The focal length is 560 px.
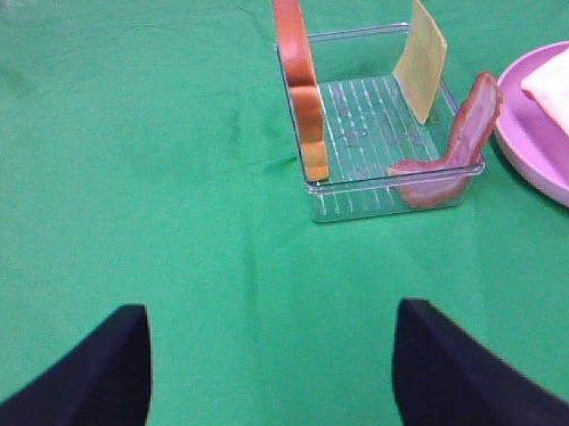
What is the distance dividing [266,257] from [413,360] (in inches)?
12.66

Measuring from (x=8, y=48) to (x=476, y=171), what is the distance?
51.3 cm

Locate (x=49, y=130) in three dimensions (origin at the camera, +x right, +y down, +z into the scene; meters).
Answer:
(-0.223, -0.079, 0.529)

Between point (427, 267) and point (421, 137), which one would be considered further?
point (421, 137)

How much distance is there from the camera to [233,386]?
1.203 feet

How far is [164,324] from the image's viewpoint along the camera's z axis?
1.301 feet

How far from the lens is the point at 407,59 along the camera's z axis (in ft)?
1.71

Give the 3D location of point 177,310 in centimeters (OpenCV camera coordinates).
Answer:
(-7.7, 6.9, 40.2)

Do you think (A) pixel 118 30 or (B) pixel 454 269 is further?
(A) pixel 118 30

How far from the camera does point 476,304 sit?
39.7cm

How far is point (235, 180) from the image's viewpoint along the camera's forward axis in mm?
480

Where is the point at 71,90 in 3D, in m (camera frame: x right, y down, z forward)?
(-0.217, -0.125, 0.566)

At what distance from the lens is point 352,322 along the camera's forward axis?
1.286ft

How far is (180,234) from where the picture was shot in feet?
1.46

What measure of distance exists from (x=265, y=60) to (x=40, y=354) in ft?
1.16

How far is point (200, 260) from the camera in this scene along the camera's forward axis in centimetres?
42.9

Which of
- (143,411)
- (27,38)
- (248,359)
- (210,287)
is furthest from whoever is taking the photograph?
(27,38)

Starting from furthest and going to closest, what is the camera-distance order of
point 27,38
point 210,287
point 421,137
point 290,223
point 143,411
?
point 27,38 > point 421,137 > point 290,223 > point 210,287 > point 143,411

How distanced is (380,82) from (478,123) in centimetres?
15.9

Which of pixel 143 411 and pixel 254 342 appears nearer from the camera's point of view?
pixel 143 411

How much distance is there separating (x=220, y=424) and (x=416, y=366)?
0.895ft

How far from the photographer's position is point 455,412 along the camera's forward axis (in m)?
0.09

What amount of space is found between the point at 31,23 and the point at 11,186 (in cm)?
26.2
